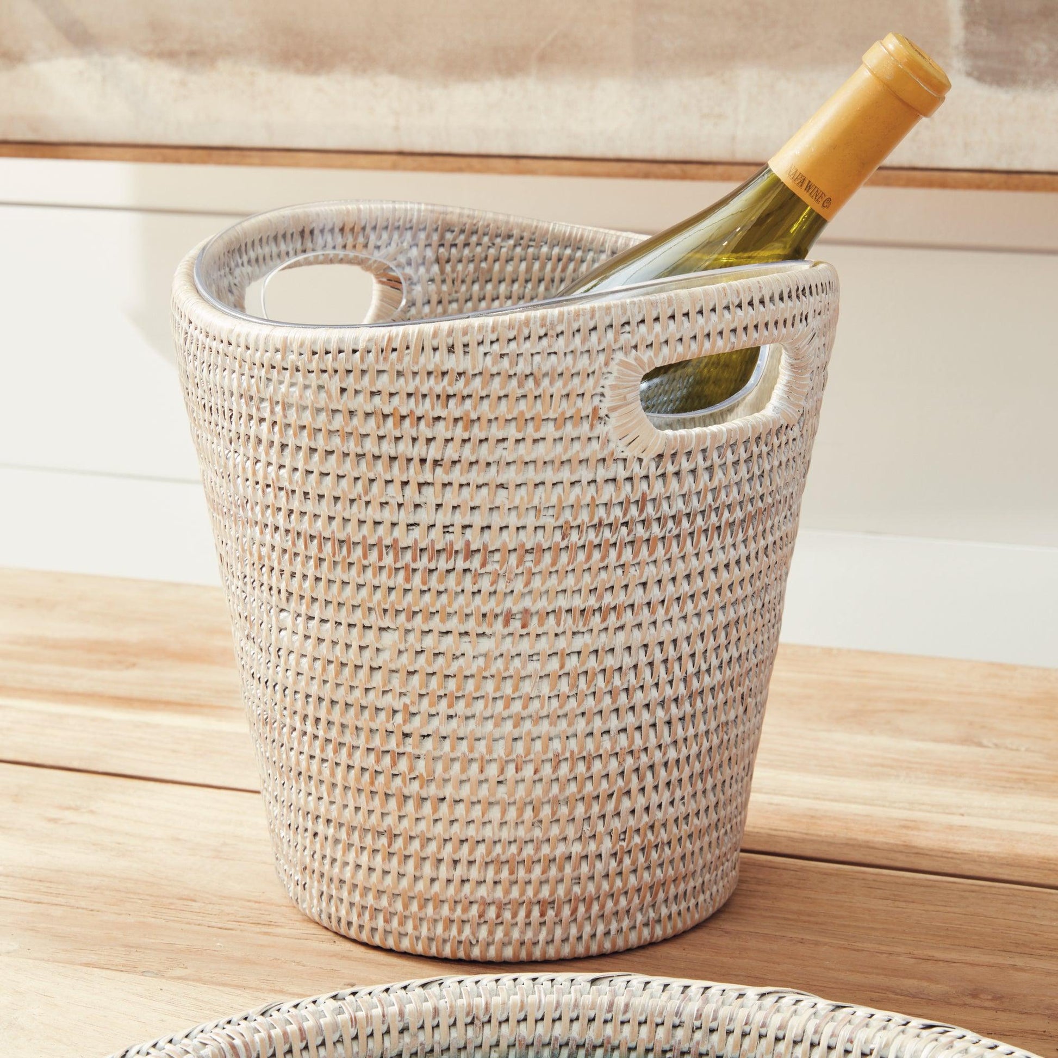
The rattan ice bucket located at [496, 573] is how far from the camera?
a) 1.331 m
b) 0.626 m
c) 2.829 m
b)
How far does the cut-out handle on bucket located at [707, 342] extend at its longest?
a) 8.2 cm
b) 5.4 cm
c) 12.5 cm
a)
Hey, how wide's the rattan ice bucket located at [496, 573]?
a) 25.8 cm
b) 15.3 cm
a)
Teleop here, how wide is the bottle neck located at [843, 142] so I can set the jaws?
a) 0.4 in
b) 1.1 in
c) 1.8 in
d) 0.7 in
b)
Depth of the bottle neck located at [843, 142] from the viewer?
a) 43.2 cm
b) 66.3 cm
b)
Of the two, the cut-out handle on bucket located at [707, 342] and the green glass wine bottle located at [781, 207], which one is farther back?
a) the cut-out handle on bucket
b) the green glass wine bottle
b)
